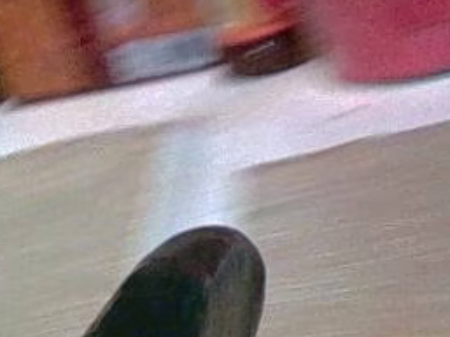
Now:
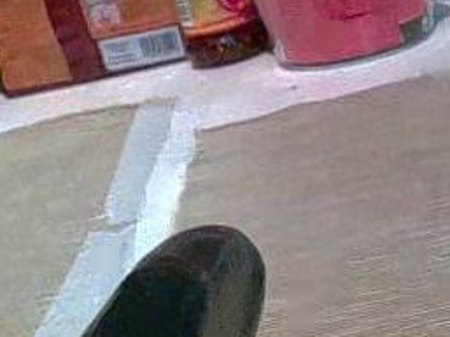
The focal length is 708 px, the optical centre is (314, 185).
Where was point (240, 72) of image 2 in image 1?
[286, 86]
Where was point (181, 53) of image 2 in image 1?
[215, 59]
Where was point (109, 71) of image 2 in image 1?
[135, 77]
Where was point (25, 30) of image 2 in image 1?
[38, 29]
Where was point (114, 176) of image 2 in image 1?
[150, 228]
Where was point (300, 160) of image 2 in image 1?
[392, 221]
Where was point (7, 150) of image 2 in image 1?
[18, 179]
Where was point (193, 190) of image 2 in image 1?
hidden
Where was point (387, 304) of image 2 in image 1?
out of view
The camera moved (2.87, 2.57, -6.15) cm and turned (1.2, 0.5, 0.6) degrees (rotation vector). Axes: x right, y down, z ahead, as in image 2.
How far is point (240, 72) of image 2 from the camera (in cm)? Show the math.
In image 1: (286, 86)
Lens distortion: small
With the camera's turn undone = (286, 86) rotated by (-1.2, -0.5, -0.6) degrees = (279, 101)
Parallax in x = 279 − 240 = 39 px
Pixels from centre = 279 − 314 = -35 px
Depth = (focal length × move right − pixels from centre × move ahead) / parallax = (708 × 2.87 − (-35) × (-6.15)) / 39 = (2031.96 − 215.25) / 39 = 1816.71 / 39 = 46.6 cm
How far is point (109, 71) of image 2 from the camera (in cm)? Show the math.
In image 1: (135, 77)
Lens distortion: small
With the camera's turn undone = (135, 77) rotated by (-1.2, -0.5, -0.6) degrees = (128, 94)
Parallax in y = 94 − 71 = 23 px
Pixels from centre = 94 − 185 = -91 px
Depth = (focal length × move down − pixels from centre × move ahead) / parallax = (708 × 2.57 − (-91) × (-6.15)) / 23 = (1819.56 − 559.65) / 23 = 1259.91 / 23 = 54.8 cm
